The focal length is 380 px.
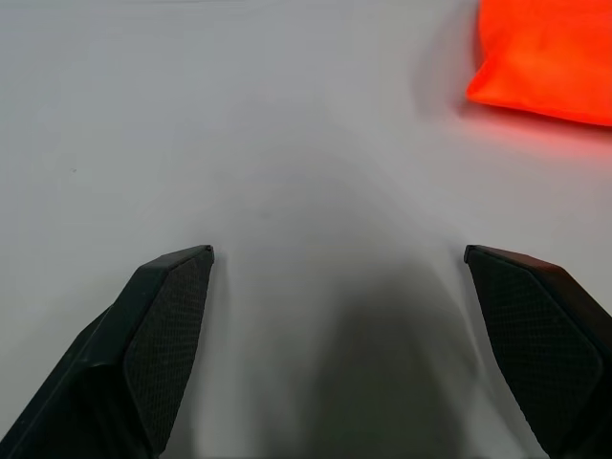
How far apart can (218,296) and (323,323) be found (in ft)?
0.09

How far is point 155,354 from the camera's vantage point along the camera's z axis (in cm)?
6.5

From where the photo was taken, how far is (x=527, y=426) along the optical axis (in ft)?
0.27

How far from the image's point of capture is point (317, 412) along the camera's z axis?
0.09 m

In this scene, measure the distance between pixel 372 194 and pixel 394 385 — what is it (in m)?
0.06

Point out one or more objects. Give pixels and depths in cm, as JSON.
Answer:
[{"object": "pouch", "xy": [545, 57], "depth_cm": 13.1}]

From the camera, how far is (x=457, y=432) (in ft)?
0.27

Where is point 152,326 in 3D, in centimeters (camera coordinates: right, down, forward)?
(-2.7, 1.7, 6.5)

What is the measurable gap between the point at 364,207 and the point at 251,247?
3.6 cm

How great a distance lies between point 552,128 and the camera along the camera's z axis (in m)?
0.14

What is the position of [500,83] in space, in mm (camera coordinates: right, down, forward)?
(69, -52, 133)

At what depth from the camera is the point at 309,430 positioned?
0.274ft

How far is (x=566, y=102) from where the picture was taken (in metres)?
0.13

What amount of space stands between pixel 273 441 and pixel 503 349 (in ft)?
0.18

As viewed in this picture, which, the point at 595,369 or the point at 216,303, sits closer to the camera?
the point at 595,369

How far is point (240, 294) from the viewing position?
10.0 cm

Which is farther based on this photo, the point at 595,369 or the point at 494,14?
the point at 494,14

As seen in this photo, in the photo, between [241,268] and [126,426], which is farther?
[241,268]
